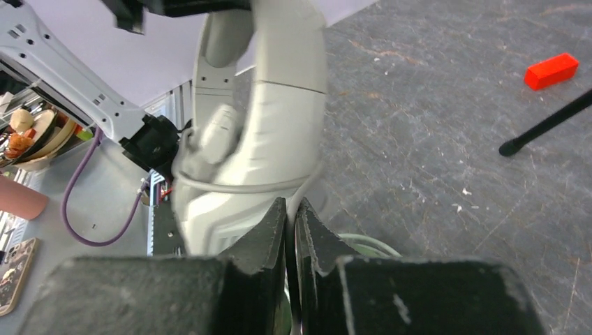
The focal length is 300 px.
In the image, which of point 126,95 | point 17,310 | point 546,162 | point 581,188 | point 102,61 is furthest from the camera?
point 126,95

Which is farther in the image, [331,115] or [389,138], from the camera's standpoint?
[331,115]

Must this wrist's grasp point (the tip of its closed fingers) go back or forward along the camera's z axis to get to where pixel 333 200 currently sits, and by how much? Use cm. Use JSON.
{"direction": "forward", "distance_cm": 29.4}

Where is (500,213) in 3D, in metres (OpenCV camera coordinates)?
(0.243, 0.054, 0.354)

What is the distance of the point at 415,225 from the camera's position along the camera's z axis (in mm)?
382

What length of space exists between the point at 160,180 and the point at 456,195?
20.73 inches

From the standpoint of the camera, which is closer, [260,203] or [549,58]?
[260,203]

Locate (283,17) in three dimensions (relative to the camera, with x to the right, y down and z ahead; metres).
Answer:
(-0.006, -0.075, 0.150)

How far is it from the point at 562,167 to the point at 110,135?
1.986ft

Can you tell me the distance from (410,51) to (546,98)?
0.231 meters

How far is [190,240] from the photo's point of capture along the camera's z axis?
17.4 cm

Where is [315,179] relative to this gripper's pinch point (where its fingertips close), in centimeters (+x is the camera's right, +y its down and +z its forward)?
(1.3, -1.1, 2.1)

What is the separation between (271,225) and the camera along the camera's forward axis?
10.6 cm

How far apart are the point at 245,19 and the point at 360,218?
289 mm

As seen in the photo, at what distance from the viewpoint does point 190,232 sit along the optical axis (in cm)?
17.2

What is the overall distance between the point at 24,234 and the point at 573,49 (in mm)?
1091

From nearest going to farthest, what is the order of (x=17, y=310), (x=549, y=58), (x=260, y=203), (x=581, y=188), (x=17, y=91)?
(x=260, y=203), (x=581, y=188), (x=549, y=58), (x=17, y=310), (x=17, y=91)

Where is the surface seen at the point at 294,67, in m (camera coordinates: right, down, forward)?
(0.000, -0.049, 0.147)

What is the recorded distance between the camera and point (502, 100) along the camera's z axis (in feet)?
1.424

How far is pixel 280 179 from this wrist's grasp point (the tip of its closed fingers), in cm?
1.5

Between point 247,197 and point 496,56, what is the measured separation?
0.514 meters

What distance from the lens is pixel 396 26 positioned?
0.610m

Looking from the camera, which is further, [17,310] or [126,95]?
[126,95]

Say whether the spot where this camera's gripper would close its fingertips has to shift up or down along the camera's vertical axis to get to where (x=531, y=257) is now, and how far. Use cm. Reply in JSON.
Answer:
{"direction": "down", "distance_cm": 7.8}

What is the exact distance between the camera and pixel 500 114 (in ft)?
1.389

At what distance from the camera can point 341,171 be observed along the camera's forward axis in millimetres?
466

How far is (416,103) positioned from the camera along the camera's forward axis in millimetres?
486
